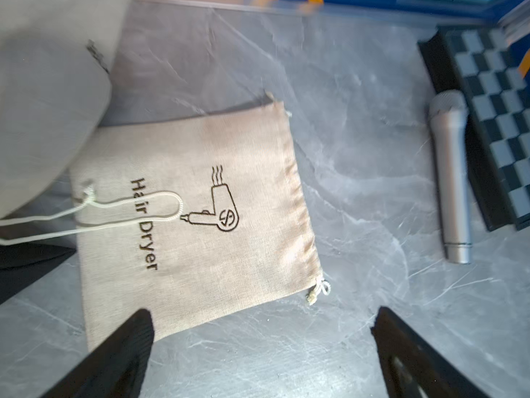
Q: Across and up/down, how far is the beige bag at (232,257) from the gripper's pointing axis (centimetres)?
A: 3.6 centimetres to the left; 10.2 centimetres down.
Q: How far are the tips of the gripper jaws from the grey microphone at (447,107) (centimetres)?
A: 40.4 centimetres.
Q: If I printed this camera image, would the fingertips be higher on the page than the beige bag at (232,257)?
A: No.
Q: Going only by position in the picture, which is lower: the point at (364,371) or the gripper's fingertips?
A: The point at (364,371).
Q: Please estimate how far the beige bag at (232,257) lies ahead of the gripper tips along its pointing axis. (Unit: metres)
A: 0.144 metres.
